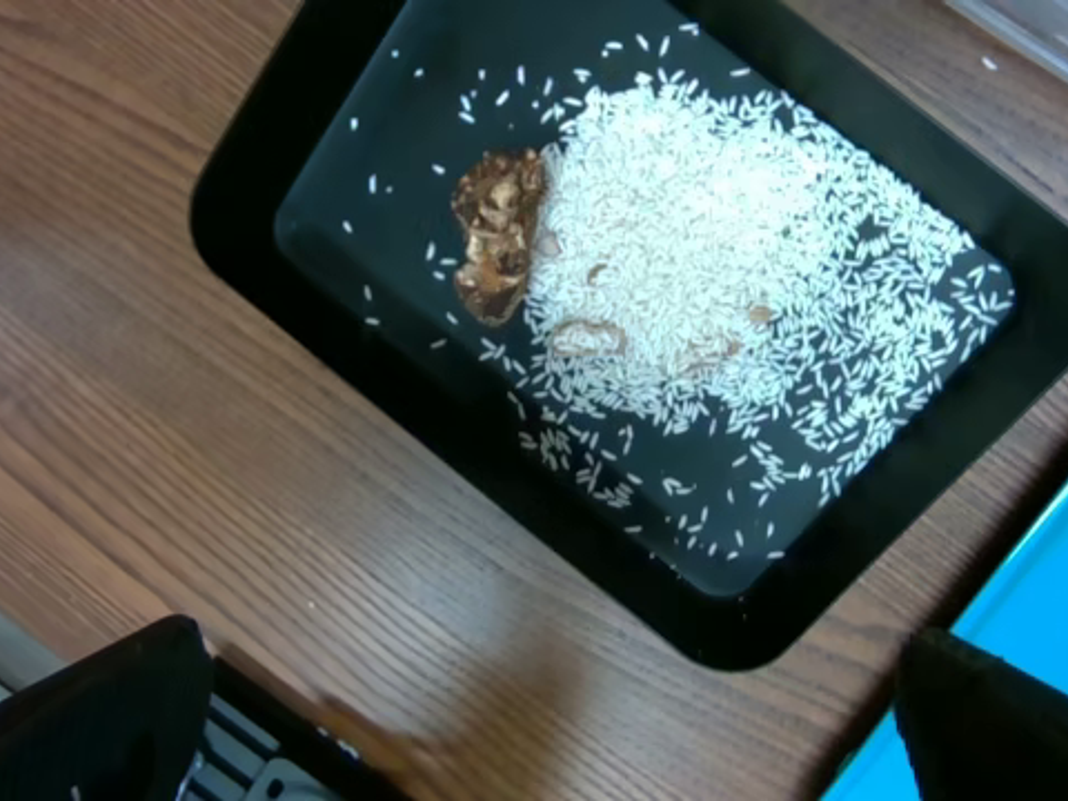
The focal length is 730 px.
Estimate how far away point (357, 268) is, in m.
0.295
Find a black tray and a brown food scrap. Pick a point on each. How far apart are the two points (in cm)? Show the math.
Black tray: pixel (735, 612), depth ≈ 28.6 cm
Brown food scrap: pixel (501, 188), depth ≈ 25.3 cm
Offset across the image ≈ 18.2 cm
Depth offset = 28.6 - 25.3 = 3.3 cm
Distance = √(offset across the image² + depth offset²) = √(18.2² + 3.3²) = 18.5 cm
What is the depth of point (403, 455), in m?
0.310
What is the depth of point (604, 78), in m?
0.263
